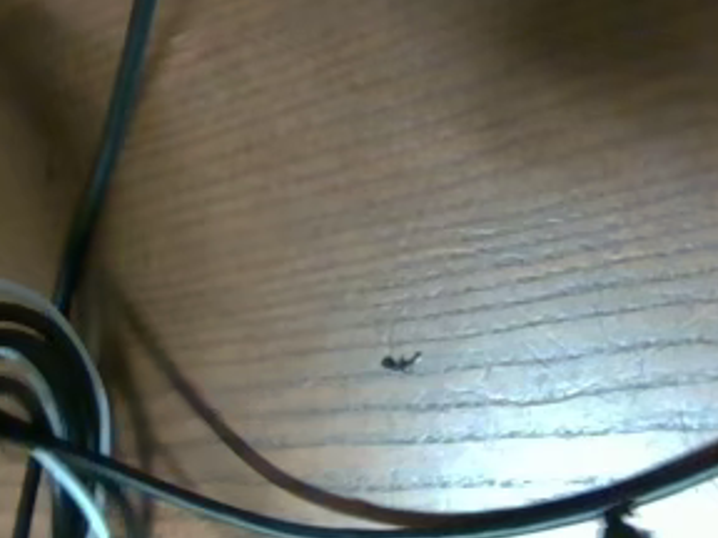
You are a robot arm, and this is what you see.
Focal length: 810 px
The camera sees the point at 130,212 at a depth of 214 millimetres.
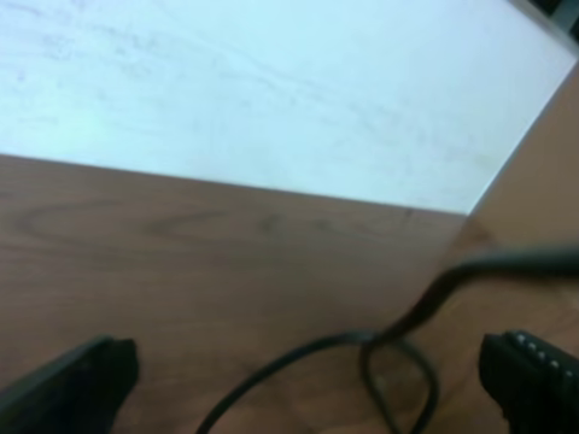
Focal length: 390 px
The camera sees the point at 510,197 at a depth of 767 millimetres.
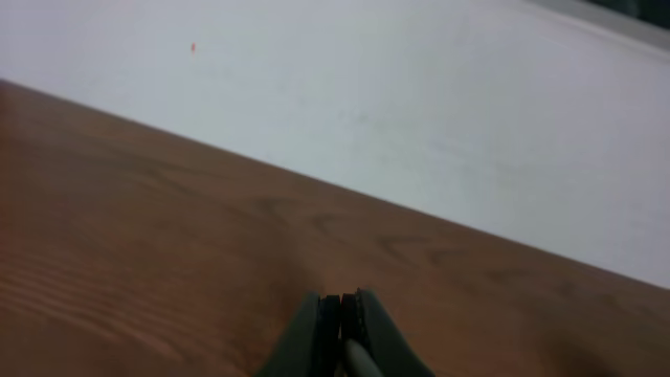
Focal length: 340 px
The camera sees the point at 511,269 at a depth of 592 millimetres.
